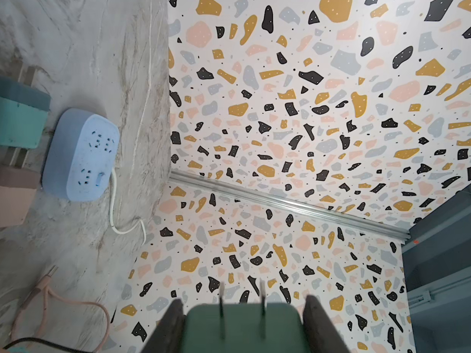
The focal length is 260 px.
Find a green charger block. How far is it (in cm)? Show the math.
Pixel: (12, 107)
Opposite edges: (0, 145), (18, 83)
Span in the image = sqrt((18 - 0)^2 + (145 - 83)^2) = 65 px
Real span ≈ 4.4 cm
Distance from the camera = focal length * real span / span in the image = 260 * 4.4 / 65 = 17.6 cm
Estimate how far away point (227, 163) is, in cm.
89.2
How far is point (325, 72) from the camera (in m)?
0.61
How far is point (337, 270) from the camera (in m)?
0.92
